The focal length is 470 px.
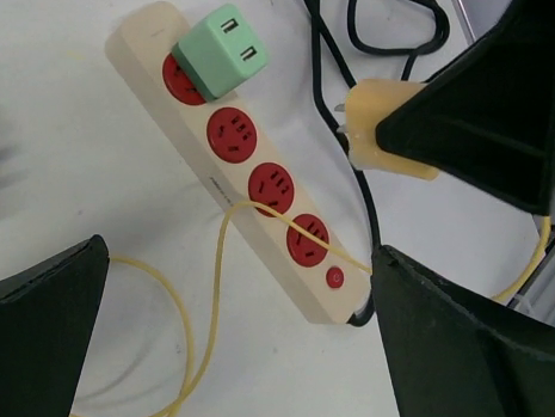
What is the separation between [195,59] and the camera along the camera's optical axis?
265mm

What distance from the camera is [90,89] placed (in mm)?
277

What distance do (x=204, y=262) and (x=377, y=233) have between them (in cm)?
16.1

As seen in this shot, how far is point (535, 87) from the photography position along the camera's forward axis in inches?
6.18

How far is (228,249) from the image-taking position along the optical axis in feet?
1.057

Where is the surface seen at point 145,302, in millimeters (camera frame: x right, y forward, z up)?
(-81, 283, -57)

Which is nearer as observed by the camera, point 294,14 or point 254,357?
point 254,357

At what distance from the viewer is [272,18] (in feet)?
1.220

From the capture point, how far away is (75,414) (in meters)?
0.252

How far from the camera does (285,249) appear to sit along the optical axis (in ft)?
1.036

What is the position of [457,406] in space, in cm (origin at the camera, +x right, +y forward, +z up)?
(3.3, 8.8, -3.7)

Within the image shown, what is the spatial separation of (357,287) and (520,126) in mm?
205

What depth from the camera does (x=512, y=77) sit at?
159 mm

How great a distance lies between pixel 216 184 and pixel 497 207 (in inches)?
14.54

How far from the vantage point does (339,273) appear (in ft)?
1.113

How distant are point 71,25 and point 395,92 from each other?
0.197 metres

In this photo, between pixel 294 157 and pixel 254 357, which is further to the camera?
pixel 294 157

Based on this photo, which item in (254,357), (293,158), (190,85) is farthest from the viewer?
(293,158)

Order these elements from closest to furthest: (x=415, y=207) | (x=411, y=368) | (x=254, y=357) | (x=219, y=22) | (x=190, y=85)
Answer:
(x=411, y=368) → (x=219, y=22) → (x=190, y=85) → (x=254, y=357) → (x=415, y=207)

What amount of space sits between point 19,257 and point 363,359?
10.57 inches

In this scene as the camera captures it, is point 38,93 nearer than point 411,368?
No

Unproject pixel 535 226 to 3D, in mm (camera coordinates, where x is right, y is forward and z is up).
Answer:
(316, 585, -22)

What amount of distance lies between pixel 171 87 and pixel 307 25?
169 millimetres
